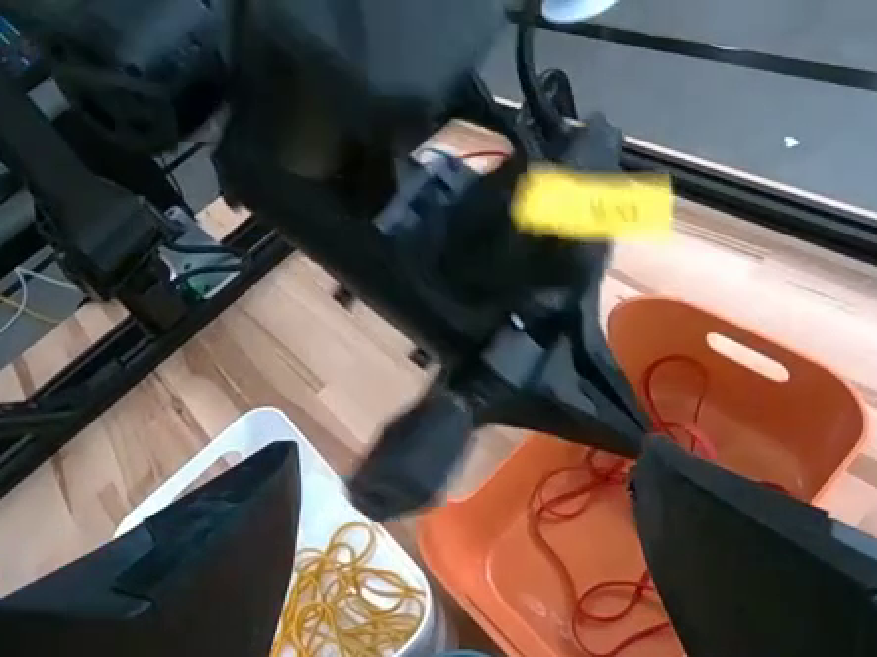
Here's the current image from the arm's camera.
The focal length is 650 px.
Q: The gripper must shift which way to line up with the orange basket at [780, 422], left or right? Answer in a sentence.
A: Relative to the gripper, the orange basket at [780, 422] is on the right.
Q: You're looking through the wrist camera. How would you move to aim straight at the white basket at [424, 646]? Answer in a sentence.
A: The horizontal and vertical correction to target the white basket at [424, 646] is 0.006 m left and 0.185 m down.
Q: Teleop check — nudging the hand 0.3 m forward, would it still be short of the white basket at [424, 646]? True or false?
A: False
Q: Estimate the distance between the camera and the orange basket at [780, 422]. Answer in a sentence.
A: Measured from the camera, the orange basket at [780, 422] is 0.360 m away.
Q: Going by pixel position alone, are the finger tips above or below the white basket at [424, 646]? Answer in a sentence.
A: In the photo, the finger tips are above the white basket at [424, 646].
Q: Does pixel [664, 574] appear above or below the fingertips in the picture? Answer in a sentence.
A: Pixel [664, 574] appears below the fingertips in the picture.
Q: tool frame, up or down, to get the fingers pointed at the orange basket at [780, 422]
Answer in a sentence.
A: In the gripper's own frame, pointing straight at the orange basket at [780, 422] requires the gripper to move down.
